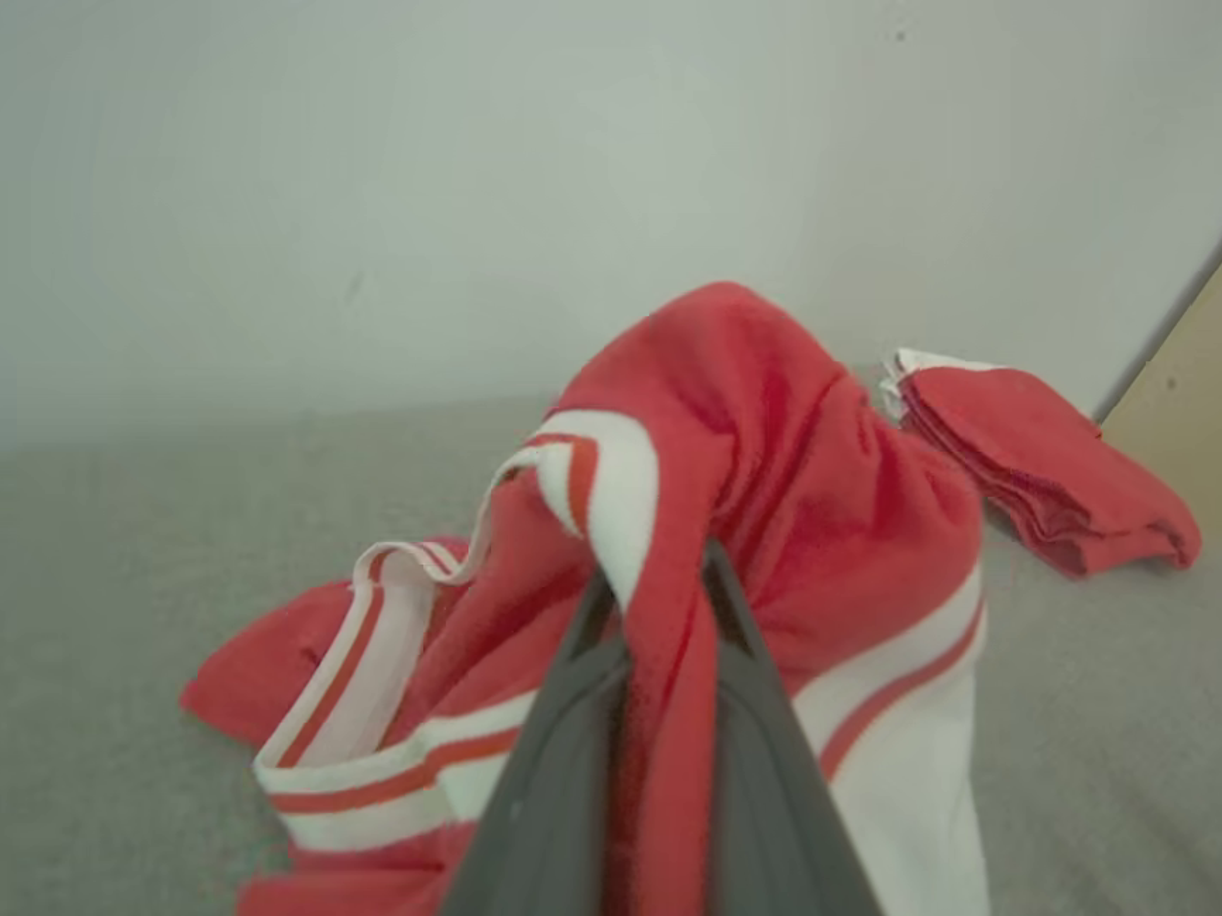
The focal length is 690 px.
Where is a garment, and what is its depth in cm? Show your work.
Pixel: (1097, 517)
Endpoints: (904, 350), (1144, 556)
Apparent size = √((1144 - 904)² + (556 - 350)²) = 316 px
True size ≈ 16.7 cm
Distance from the camera = focal length · true size / apparent size = 690 · 16.7 / 316 = 36.5 cm
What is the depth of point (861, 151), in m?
0.55
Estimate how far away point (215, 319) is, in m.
0.38
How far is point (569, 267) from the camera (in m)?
0.48
